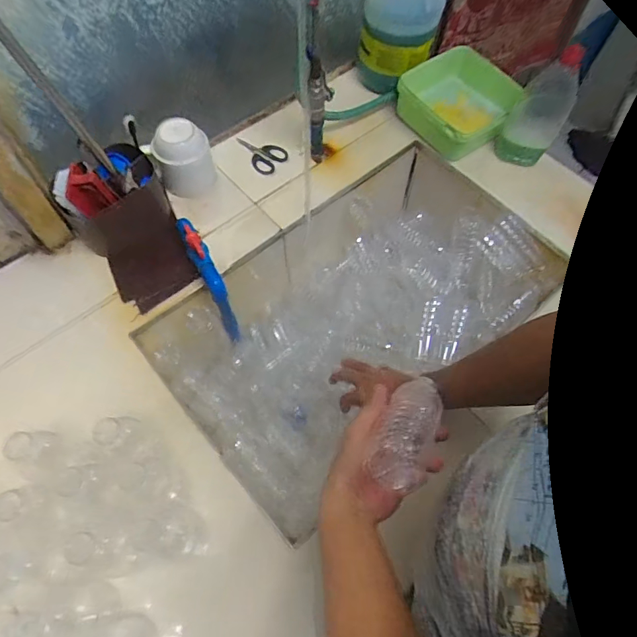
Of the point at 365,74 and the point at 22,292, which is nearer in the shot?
the point at 22,292

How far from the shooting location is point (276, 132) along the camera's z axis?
0.98m

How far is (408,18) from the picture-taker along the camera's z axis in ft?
3.33

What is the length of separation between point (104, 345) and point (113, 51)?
46.2 centimetres

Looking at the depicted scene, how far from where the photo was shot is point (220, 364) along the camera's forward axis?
919 millimetres

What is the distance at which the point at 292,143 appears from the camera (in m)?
0.96

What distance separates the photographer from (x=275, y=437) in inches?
30.84

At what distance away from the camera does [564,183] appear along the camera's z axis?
2.913 ft

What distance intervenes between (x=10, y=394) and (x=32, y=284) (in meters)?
0.19

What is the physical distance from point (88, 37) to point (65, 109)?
11.5 centimetres

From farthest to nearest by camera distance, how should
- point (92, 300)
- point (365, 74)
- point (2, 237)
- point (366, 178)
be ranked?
point (365, 74) > point (366, 178) > point (92, 300) > point (2, 237)

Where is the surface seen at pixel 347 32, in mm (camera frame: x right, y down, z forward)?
(66, -649, 1041)

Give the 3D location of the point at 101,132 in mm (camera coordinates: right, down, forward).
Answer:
(-361, -309, 761)

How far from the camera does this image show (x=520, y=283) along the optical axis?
88.6 cm

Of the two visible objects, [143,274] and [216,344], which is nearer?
[143,274]

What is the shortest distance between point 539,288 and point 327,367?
0.43 m

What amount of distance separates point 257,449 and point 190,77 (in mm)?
682

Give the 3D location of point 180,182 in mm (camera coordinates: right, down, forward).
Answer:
(-262, -259, 869)

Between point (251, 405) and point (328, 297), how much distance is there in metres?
0.28

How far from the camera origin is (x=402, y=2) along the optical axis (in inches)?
38.04

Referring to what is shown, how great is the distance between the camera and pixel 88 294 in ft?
2.74

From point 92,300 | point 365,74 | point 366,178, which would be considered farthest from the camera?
point 365,74

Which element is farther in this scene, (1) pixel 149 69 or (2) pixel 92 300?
(2) pixel 92 300
